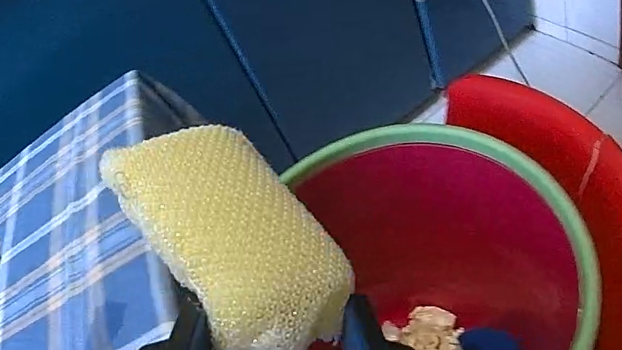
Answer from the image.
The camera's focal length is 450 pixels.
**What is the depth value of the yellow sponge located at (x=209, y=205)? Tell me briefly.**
Somewhere near 12.7 cm.

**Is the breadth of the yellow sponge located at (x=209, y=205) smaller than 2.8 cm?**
No

